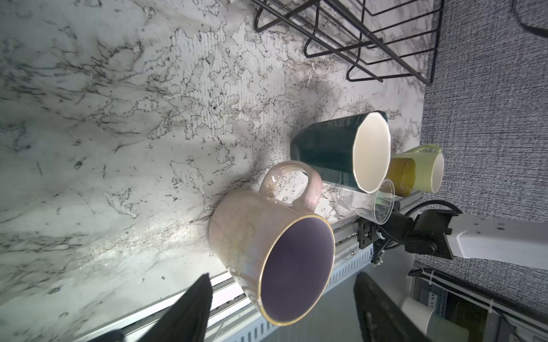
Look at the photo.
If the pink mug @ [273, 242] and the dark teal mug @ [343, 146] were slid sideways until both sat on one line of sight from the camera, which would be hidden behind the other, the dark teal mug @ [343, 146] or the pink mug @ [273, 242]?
the dark teal mug
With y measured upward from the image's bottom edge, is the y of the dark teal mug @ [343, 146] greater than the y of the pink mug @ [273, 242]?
yes
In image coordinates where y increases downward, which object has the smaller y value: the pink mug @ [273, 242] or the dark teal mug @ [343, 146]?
the dark teal mug
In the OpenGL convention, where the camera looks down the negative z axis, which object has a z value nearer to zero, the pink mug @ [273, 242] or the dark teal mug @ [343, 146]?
the pink mug
